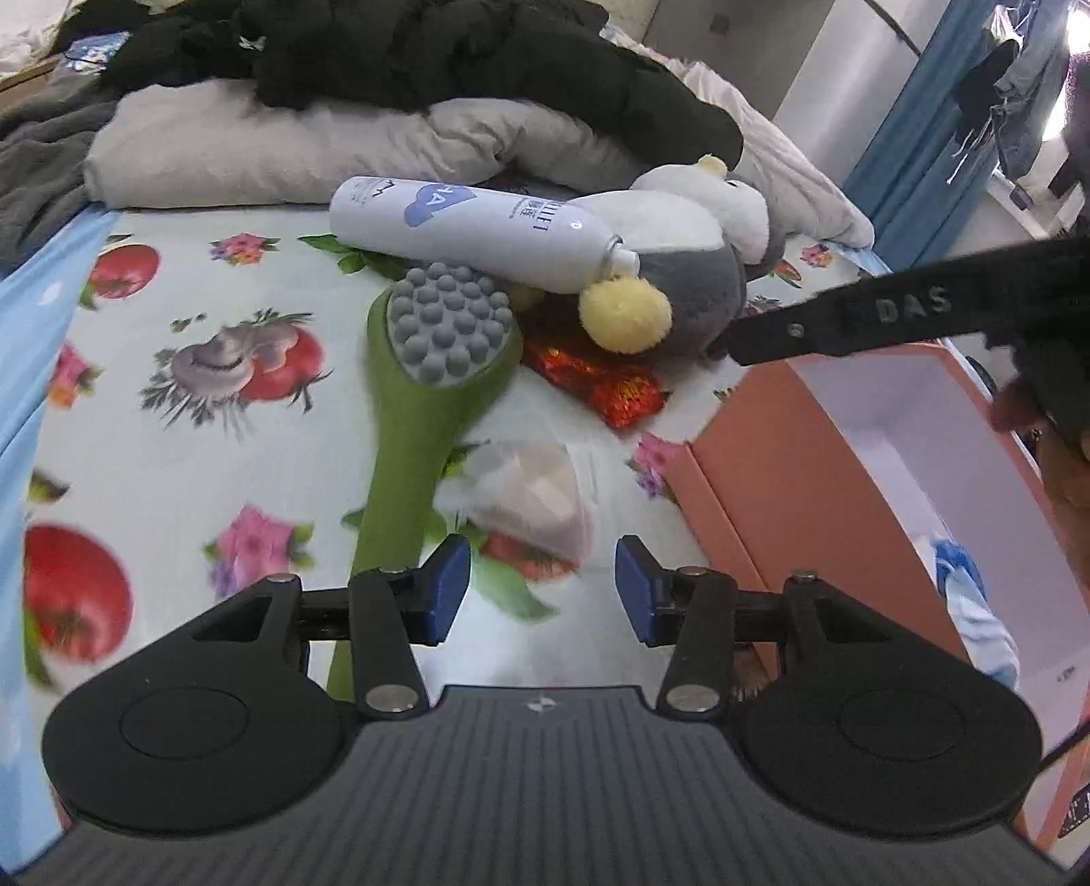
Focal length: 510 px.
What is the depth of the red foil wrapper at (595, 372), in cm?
36.9
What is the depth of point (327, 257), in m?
0.369
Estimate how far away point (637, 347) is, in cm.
31.4
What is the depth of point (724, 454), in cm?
28.7
